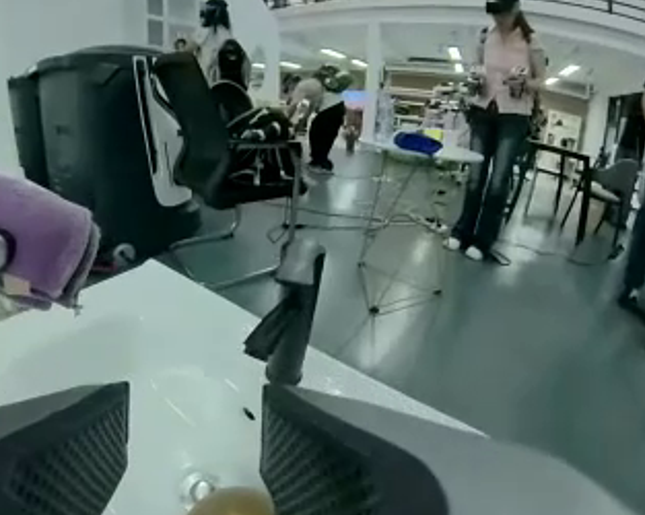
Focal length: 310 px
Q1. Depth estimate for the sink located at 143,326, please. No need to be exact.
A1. 0.4 m.

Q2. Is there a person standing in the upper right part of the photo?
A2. Yes, a person is standing there.

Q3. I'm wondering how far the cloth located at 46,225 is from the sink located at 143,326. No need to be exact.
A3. 0.3 m.

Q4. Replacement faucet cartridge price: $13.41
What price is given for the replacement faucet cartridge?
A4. $13.41

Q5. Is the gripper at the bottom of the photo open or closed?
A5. It is open.

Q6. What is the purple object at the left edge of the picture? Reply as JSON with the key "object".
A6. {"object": "towel"}

